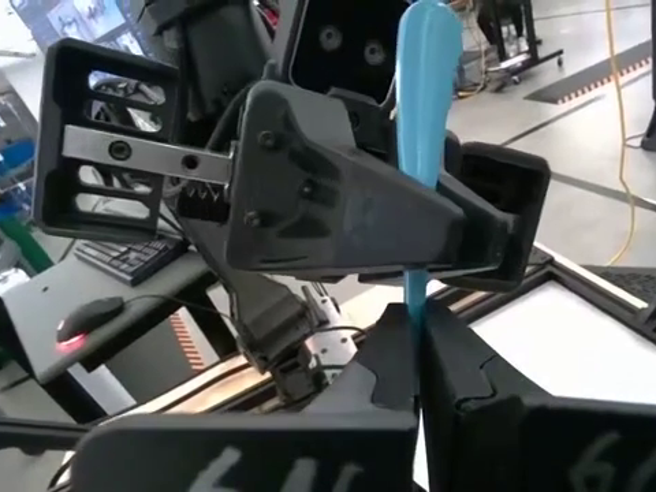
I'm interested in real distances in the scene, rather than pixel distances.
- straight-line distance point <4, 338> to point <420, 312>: 140.4 centimetres
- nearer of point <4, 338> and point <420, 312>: Point <420, 312>
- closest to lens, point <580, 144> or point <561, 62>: Point <580, 144>
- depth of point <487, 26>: 430.3 centimetres
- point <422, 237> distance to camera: 10.3 centimetres
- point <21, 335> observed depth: 92.1 centimetres
